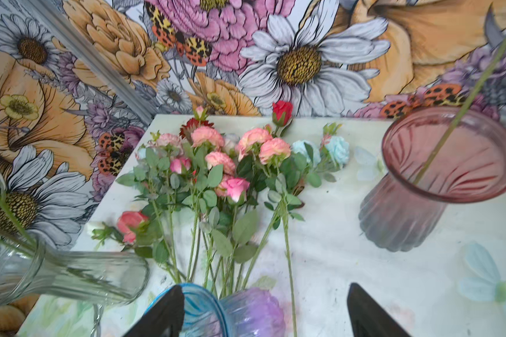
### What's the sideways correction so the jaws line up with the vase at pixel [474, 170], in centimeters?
19.1 cm right

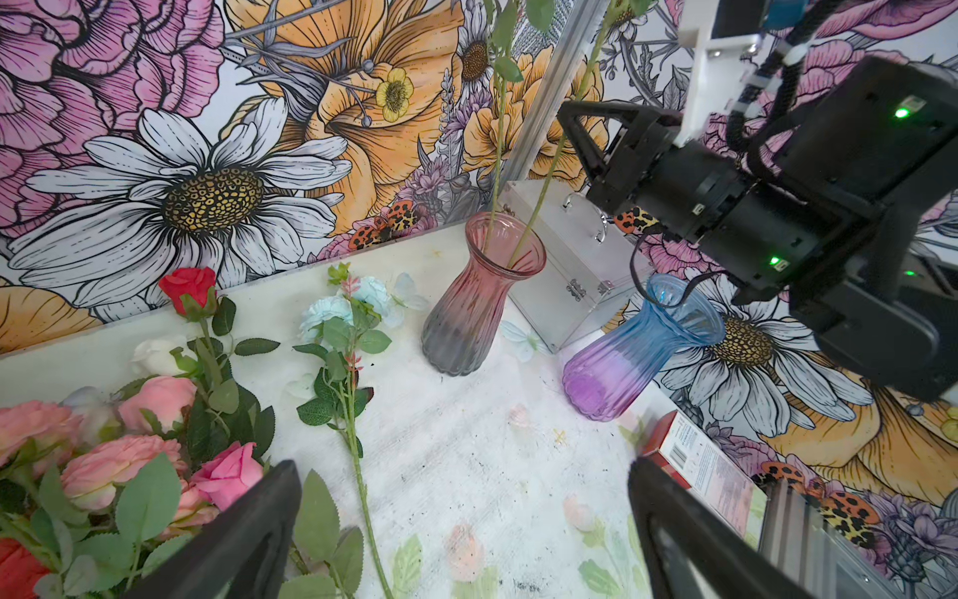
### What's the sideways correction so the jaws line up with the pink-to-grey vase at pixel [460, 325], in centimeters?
1.0 cm left

